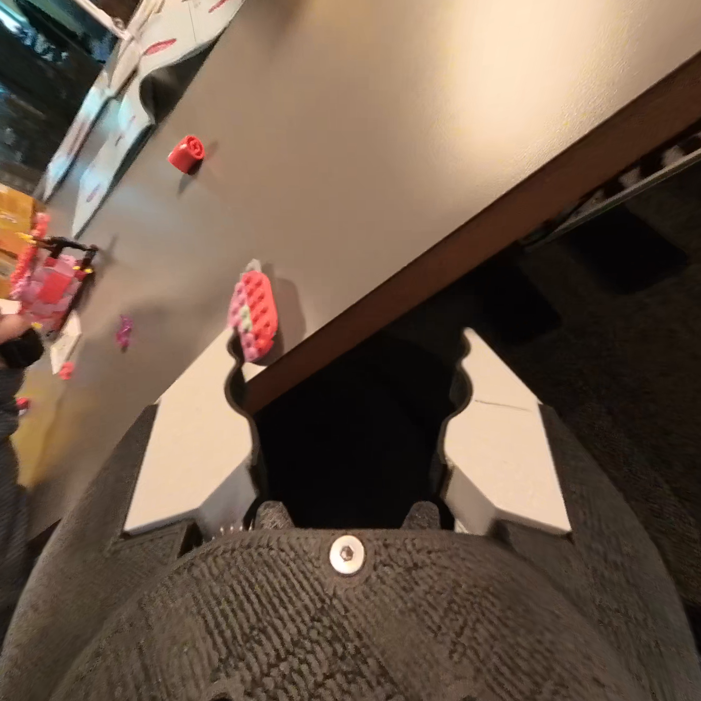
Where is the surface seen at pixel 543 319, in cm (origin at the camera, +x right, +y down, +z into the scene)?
(43.7, -7.0, 66.8)

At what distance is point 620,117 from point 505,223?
3.9 centimetres

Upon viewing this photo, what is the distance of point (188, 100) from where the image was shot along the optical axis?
0.28 metres

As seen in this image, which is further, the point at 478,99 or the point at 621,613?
the point at 478,99

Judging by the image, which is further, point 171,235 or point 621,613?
point 171,235

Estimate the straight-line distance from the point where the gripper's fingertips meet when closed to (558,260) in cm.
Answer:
73.5

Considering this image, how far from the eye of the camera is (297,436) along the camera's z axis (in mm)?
220

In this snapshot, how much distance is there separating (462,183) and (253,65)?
0.22m

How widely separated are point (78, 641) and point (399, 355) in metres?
0.24

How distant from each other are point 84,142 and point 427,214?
26.11 inches

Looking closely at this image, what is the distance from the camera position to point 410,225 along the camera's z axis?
117 mm

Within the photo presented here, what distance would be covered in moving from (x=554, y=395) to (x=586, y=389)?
0.06m

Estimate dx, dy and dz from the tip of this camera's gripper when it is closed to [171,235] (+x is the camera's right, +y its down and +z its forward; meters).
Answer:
(-0.141, -0.077, 0.079)

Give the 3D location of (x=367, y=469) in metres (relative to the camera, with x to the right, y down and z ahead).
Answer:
(0.012, 0.085, 0.211)

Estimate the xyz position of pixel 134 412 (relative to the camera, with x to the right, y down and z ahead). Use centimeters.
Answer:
(-15.0, 4.3, 20.5)

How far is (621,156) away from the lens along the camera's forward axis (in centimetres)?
10.2

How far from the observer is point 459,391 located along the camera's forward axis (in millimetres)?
100

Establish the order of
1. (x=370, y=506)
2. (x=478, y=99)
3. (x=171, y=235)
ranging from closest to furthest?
1. (x=478, y=99)
2. (x=370, y=506)
3. (x=171, y=235)

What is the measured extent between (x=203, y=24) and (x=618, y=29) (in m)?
0.37

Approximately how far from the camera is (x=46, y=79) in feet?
8.49

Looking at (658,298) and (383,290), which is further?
(658,298)

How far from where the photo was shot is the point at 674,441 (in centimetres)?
52.1

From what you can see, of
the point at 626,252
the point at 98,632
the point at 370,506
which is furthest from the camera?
the point at 626,252

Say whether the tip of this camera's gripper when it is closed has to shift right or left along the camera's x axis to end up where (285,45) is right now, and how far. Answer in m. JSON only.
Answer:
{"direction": "left", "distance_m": 0.044}

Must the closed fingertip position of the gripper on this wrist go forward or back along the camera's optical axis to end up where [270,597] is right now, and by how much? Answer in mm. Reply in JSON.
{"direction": "back", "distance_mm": 108}

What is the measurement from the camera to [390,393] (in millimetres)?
243

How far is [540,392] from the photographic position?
2.098 ft
